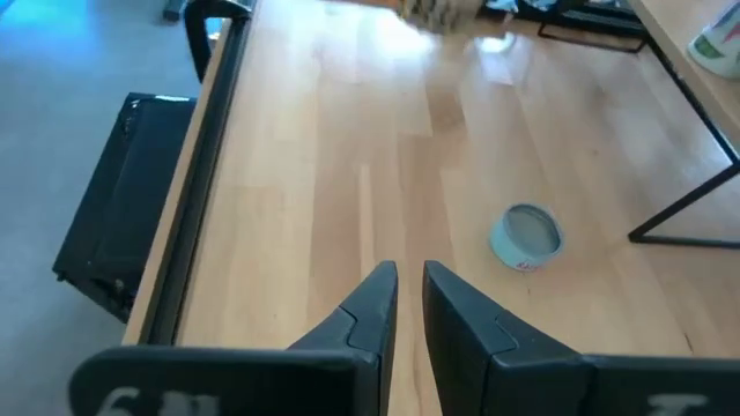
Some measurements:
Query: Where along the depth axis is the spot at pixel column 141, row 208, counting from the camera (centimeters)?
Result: 74.0
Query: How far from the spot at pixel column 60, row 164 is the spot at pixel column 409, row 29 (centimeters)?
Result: 132.9
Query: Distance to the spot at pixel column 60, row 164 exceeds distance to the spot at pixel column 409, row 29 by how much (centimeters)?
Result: 68.2
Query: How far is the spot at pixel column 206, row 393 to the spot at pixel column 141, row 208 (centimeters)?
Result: 83.4
